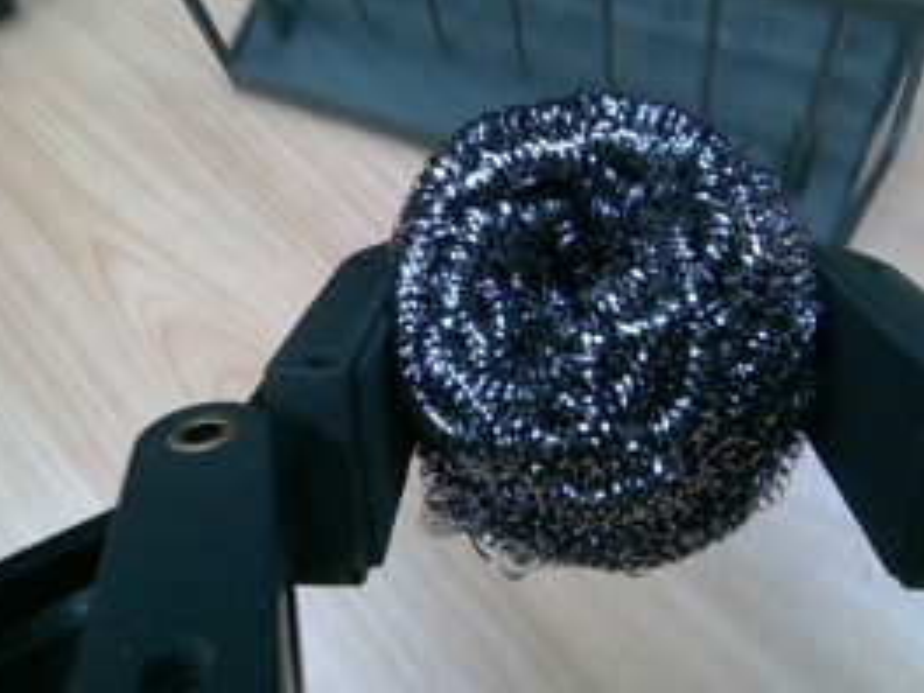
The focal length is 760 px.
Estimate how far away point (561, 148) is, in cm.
9.0
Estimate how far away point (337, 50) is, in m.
0.272
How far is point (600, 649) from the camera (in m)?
0.183
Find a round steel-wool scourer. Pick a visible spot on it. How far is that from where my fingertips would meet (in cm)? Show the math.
Where the fingertips would meet: at (607, 331), depth ≈ 11.2 cm
Round steel-wool scourer: at (607, 281), depth ≈ 8.4 cm
Forward = object depth - fingertip depth = 8.4 - 11.2 = -2.8 cm
Right of the fingertips ≈ -0.2 cm
Down from the fingertips ≈ -0.8 cm
Distance = √(forward² + right² + down²) = √((-2.8)² + (-0.2)² + (-0.8)²) = 2.9 cm
